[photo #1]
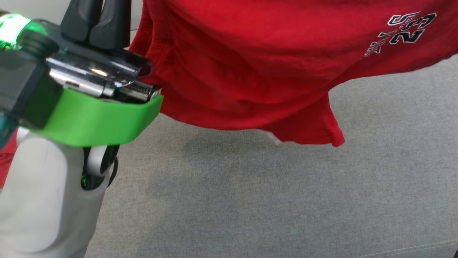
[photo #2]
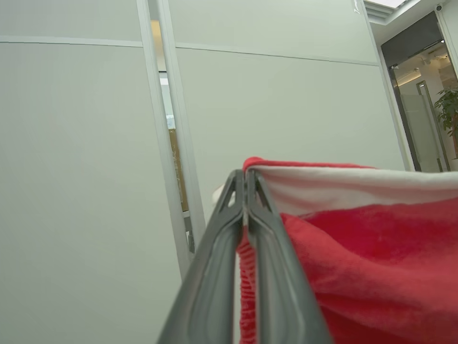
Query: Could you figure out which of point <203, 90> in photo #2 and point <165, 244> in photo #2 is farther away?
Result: point <203, 90> in photo #2
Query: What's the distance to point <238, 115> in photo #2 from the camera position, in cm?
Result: 74
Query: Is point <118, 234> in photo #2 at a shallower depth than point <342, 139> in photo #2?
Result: Yes.
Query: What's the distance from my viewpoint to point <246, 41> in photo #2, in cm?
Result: 79
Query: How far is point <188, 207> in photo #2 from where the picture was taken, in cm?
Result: 65
